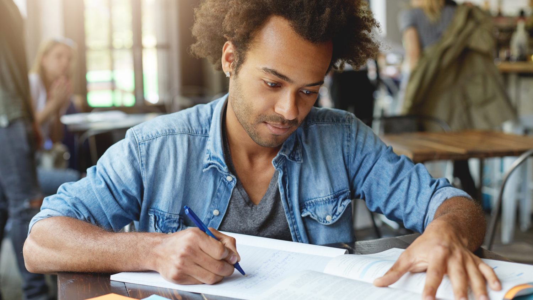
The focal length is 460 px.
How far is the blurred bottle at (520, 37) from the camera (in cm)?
424.2
